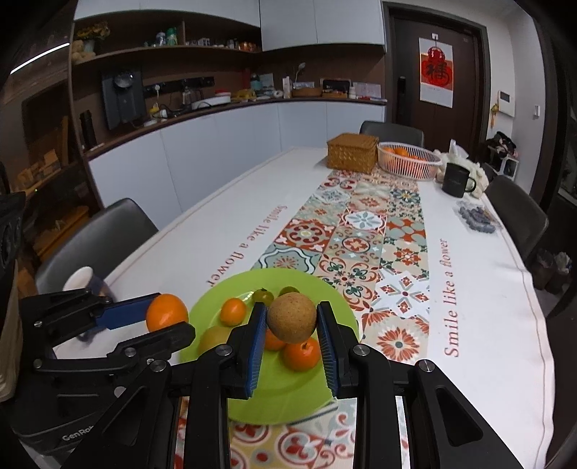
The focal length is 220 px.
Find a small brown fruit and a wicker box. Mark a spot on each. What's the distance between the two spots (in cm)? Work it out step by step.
Small brown fruit: at (291, 318), depth ≈ 10.6 cm
Wicker box: at (353, 152), depth ≈ 66.6 cm
Difference across the image ≈ 40.5 cm
Depth difference = 66.6 - 10.6 = 56.0 cm
Straight-line distance = sqrt(difference across the image^2 + depth difference^2) = sqrt(40.5^2 + 56.0^2) = 69.1 cm
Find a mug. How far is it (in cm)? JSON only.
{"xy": [455, 179], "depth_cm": 53.2}
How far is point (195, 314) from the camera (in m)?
0.272
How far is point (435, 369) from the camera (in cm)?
6.1
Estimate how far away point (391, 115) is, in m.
1.525
